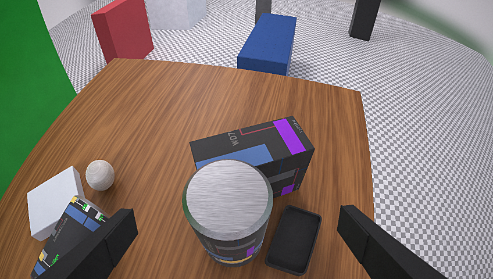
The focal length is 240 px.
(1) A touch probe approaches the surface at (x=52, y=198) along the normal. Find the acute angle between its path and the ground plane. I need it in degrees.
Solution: 90°
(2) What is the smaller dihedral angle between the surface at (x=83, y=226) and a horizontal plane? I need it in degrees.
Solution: 34°
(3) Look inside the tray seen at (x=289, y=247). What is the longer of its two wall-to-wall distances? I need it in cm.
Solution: 7.4 cm
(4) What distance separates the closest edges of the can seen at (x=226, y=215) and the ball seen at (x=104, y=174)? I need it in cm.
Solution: 14.4 cm
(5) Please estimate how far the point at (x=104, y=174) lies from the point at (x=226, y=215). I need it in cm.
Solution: 20.7 cm
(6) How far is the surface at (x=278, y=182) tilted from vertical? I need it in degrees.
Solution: 0°
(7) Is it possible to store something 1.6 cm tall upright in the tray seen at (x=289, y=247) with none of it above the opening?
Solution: no
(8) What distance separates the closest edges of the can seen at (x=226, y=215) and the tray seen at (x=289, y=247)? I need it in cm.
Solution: 0.9 cm
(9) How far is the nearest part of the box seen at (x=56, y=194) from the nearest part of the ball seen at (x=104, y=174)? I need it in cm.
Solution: 1.9 cm
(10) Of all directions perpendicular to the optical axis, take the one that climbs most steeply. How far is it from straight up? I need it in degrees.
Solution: 50°
